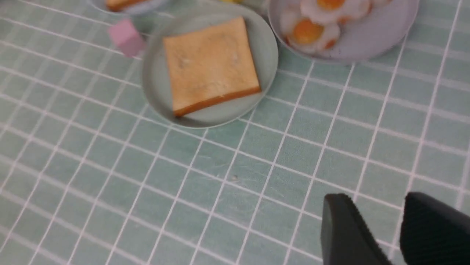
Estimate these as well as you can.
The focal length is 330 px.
0.087 m wide hole, the grey plate located at 209,15 pass or not
A: Yes B: No
-> B
In this picture, how far from the camera is the grey plate located at 209,15?
A: 0.510 m B: 0.277 m C: 0.941 m
-> A
